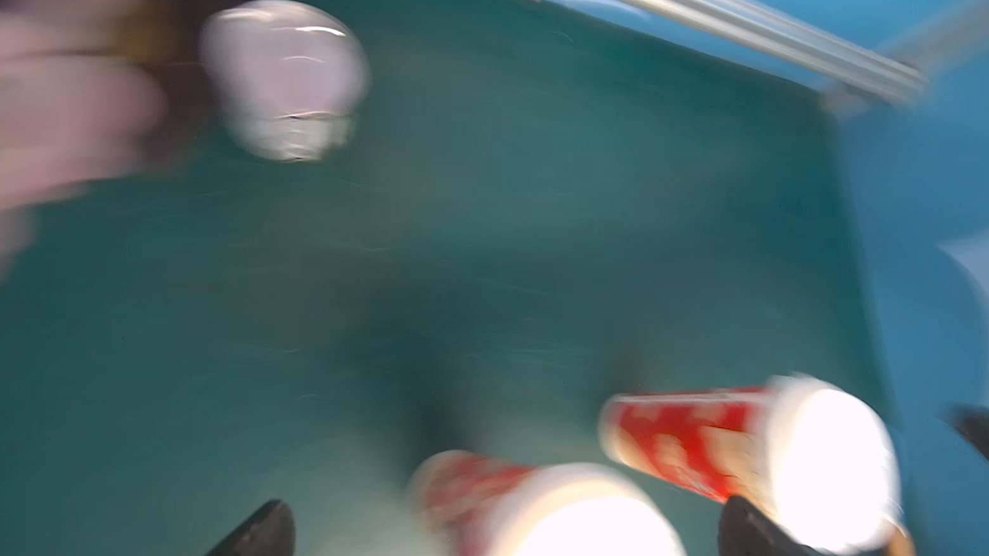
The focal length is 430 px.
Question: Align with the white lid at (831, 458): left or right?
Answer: right

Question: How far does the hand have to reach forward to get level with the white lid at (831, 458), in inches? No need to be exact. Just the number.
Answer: 4

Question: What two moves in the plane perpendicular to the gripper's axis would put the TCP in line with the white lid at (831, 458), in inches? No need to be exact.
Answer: right by 8, down by 5

